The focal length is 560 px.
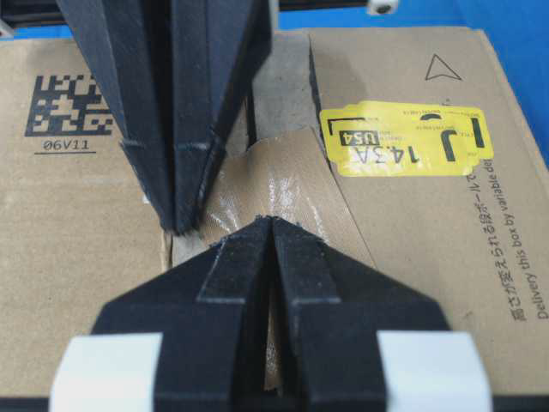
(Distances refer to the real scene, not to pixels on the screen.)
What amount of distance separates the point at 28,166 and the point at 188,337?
0.446ft

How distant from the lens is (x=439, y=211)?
18.2 cm

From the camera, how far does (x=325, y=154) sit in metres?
0.19

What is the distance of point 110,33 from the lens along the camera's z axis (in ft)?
0.48

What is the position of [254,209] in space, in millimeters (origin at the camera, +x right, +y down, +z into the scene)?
(-5, -1, 177)

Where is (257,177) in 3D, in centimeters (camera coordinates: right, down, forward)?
(-0.4, -1.2, 18.3)

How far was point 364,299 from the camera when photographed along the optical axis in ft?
0.32

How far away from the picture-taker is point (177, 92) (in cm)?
15.0

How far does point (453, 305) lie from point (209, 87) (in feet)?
0.31

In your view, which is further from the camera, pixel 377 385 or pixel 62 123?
pixel 62 123

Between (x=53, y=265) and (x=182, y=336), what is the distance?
0.10 m

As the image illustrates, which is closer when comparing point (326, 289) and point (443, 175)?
point (326, 289)

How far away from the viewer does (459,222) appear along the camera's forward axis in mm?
181

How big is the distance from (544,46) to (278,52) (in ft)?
0.85

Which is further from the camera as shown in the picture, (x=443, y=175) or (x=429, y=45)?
(x=429, y=45)

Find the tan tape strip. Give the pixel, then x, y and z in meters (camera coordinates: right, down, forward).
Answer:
(283, 184), at (0.004, -0.009, 0.180)

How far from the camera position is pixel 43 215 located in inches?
7.26

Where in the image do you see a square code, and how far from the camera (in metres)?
(68, 105), 0.209 metres

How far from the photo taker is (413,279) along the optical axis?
0.17 meters
